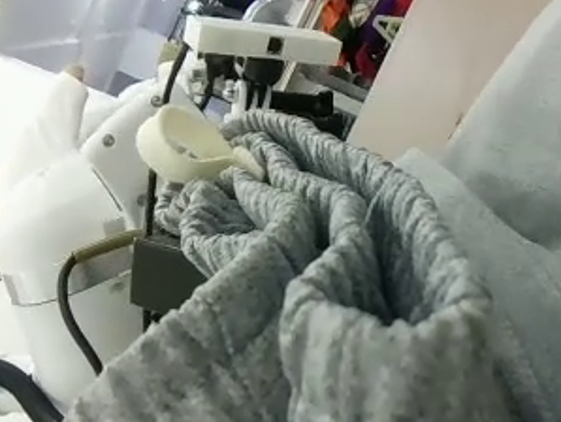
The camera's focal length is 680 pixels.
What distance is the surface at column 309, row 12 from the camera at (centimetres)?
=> around 210 centimetres
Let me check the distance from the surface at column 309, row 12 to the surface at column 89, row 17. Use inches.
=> around 154 inches
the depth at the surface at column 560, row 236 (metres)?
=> around 0.25 metres
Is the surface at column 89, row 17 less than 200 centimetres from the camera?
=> no
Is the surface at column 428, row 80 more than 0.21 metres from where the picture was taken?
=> yes
